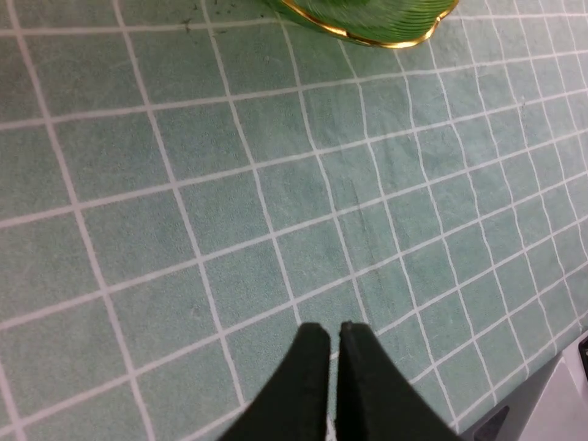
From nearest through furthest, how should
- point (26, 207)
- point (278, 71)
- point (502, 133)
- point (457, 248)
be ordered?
point (26, 207)
point (278, 71)
point (457, 248)
point (502, 133)

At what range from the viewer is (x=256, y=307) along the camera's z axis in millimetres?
300

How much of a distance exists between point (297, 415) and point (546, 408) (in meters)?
0.472

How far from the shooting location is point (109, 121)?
0.877 feet

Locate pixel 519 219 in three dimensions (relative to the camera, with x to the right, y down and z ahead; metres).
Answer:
(0.191, -0.001, 0.461)

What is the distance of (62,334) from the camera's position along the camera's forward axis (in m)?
0.241

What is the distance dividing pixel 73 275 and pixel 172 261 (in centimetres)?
4.6

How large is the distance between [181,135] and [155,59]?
3.9 centimetres

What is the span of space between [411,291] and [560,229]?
21.4cm

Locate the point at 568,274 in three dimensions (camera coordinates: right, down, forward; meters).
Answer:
(0.253, 0.050, 0.499)

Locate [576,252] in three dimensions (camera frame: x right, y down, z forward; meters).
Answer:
(0.269, 0.031, 0.514)

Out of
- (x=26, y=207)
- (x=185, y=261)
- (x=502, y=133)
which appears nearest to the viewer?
(x=26, y=207)

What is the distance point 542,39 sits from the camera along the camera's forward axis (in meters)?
0.531

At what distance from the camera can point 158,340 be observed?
266mm

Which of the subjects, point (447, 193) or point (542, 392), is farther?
point (542, 392)

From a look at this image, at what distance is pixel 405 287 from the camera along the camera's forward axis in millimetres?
369

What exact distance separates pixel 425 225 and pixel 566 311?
0.199 metres

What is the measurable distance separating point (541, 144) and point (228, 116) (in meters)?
0.328

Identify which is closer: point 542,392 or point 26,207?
point 26,207

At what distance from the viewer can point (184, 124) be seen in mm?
290

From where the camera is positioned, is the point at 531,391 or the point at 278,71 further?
the point at 531,391

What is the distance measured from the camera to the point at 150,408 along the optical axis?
26.0 cm

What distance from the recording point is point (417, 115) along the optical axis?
1.314ft
